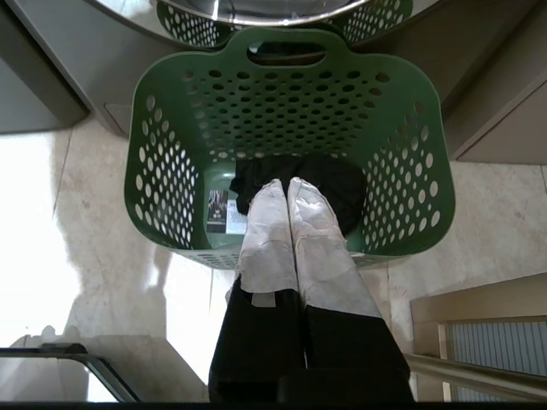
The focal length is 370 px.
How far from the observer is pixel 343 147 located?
669mm

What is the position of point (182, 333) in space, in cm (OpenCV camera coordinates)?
(-16.3, 22.7, 63.8)

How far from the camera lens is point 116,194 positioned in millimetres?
724

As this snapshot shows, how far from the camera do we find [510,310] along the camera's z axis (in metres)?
0.40

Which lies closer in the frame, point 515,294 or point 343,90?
point 515,294

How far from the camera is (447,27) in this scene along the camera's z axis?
45.6 centimetres

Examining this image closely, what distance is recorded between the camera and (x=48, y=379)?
385 millimetres

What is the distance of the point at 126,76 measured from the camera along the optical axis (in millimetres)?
539

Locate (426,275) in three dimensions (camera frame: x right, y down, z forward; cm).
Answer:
(28.8, 13.4, 71.2)

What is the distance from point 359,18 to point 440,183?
0.22 meters

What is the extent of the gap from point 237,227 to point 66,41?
1.311 ft

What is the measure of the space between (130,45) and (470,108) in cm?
57.9

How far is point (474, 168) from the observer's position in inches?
30.42

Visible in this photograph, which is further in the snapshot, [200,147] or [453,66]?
[200,147]

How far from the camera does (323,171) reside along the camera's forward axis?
653 millimetres

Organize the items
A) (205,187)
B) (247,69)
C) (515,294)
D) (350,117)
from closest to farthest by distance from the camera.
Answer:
(515,294) < (247,69) < (350,117) < (205,187)

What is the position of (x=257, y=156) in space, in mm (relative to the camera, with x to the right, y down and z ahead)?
(-35, -92, 705)

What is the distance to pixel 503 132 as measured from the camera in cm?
65.5

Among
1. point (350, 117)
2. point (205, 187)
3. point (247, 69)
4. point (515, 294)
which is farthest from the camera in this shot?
point (205, 187)

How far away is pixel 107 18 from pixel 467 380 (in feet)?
1.85

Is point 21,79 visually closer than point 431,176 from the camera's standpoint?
No

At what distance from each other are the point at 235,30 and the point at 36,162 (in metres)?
0.55

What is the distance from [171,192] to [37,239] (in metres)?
0.34
